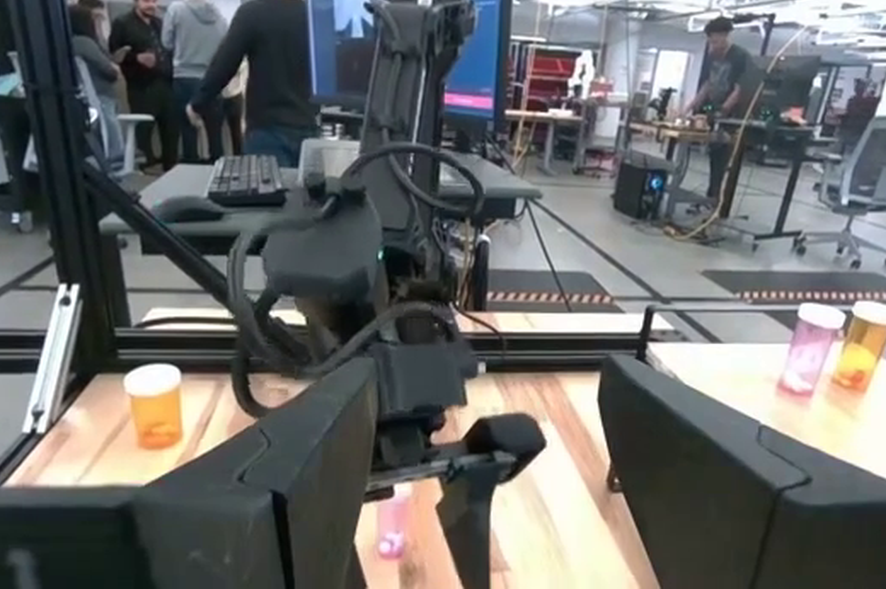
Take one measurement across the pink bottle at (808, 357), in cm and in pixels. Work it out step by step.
Real span ≈ 6.4 cm
Edges: (799, 393), (823, 305)
Apparent span = √((823 - 799)² + (393 - 305)²) = 91 px
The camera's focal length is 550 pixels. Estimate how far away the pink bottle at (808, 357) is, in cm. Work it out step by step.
Distance = focal length × real span / apparent span = 550 × 6.4 / 91 = 38.7 cm
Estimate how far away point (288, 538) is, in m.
0.061
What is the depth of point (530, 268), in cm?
360.1
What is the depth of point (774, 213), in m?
4.570
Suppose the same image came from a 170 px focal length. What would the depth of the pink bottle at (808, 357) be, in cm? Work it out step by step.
Distance = focal length × real span / apparent span = 170 × 6.4 / 91 = 12.0 cm
